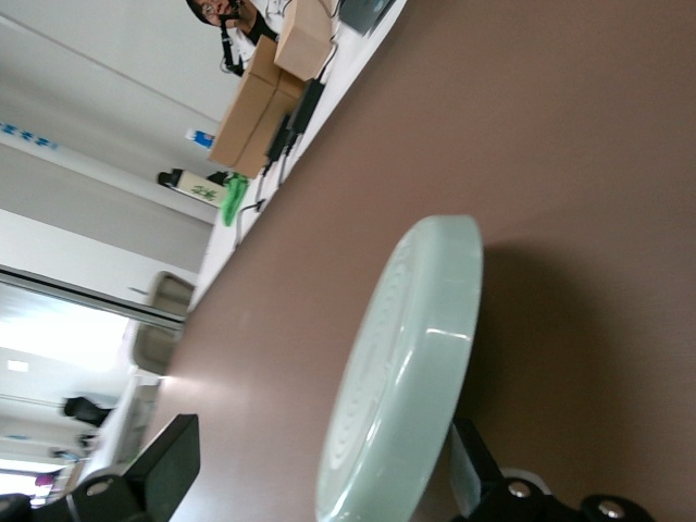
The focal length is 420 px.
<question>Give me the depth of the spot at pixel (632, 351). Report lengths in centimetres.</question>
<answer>~16.3 centimetres.</answer>
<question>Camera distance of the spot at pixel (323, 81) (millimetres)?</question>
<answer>~845 millimetres.</answer>
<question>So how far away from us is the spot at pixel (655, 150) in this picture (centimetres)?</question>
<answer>~18.5 centimetres.</answer>
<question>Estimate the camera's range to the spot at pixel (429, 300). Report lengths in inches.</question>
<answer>~6.2 inches.</answer>
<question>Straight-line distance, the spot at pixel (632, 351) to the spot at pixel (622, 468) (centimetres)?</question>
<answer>~4.3 centimetres.</answer>
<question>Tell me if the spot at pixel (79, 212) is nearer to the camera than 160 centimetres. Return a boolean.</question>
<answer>False</answer>
